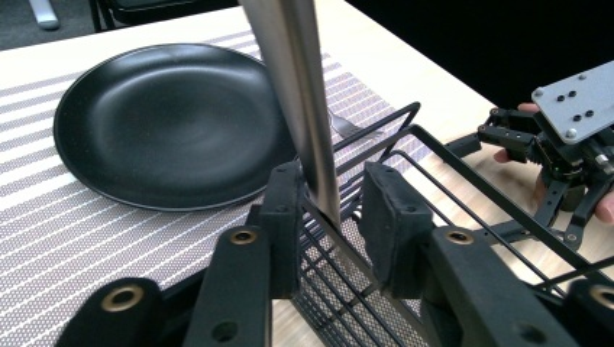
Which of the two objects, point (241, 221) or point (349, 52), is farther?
point (349, 52)

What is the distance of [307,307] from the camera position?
0.220m

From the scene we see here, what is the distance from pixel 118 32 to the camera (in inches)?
14.60

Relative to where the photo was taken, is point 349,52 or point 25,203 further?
point 349,52

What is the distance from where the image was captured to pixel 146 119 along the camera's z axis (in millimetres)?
288

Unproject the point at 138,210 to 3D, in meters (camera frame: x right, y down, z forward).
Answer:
(-0.132, 0.029, 0.244)

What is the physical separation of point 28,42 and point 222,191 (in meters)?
1.492

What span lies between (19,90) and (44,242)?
0.557 feet

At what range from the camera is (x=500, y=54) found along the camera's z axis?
69.2 centimetres

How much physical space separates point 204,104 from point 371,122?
0.181m

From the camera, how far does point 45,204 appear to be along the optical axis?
9.18 inches

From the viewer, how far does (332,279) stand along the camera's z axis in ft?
0.779

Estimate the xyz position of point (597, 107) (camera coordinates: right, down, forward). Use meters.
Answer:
(0.200, -0.046, 0.215)

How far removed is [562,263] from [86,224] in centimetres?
40.3

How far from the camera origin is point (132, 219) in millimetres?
239

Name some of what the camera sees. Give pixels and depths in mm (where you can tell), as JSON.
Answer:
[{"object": "upright metal utensil handle", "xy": [296, 101]}, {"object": "black plate", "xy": [165, 122], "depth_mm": 292}]

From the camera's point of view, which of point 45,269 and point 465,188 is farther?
point 465,188

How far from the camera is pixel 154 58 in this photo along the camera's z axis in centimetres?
31.8
